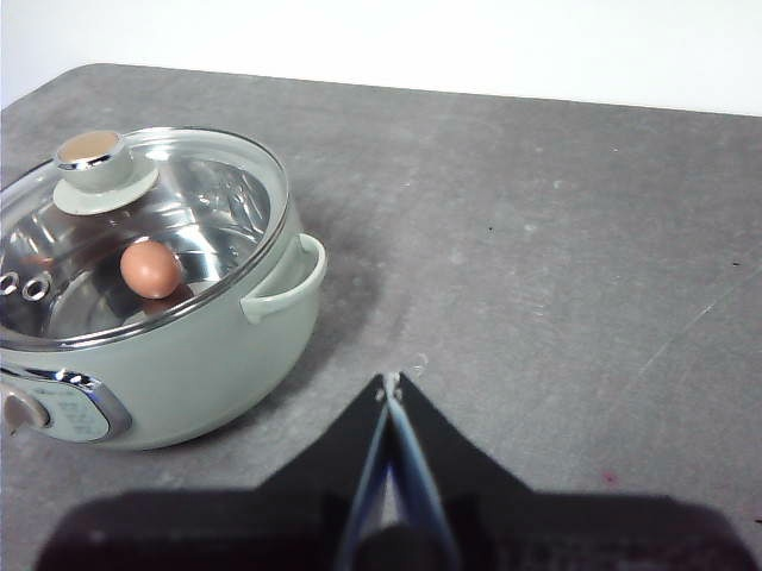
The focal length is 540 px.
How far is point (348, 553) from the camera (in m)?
0.078
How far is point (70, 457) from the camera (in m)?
0.406
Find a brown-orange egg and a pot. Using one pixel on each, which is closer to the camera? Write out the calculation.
Brown-orange egg: pixel (150, 269), depth ≈ 41.9 cm
Pot: pixel (180, 345), depth ≈ 32.5 cm
Depths: 32.5 < 41.9
Answer: pot
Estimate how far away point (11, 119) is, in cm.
81.2
